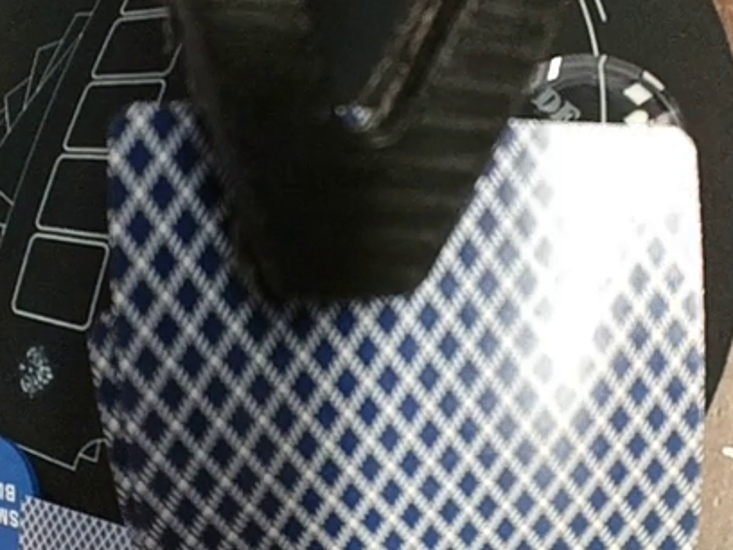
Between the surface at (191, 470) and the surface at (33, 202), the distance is 0.222 m.
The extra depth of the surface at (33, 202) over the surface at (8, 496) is 0.039 m.
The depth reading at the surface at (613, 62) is 0.178 m.
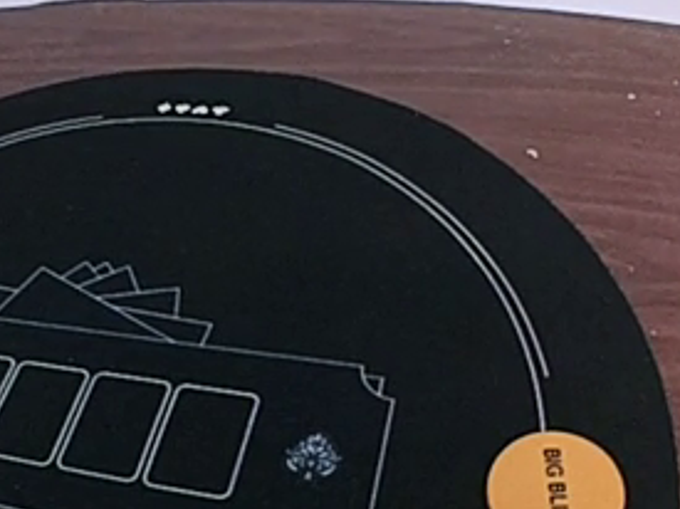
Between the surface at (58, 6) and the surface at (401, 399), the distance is 0.418 m.
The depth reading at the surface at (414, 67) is 0.476 m.
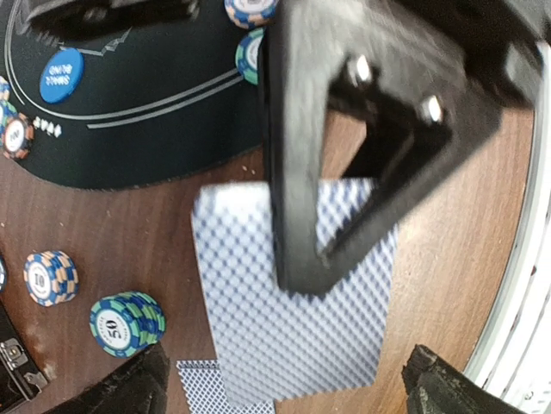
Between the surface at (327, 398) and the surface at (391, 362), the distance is 0.051 m.
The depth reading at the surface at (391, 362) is 0.171 m.
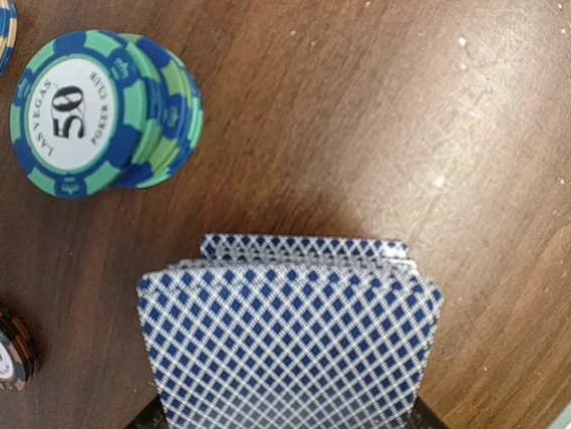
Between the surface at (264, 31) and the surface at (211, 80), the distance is 0.020 m.
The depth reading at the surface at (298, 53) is 0.085 m.
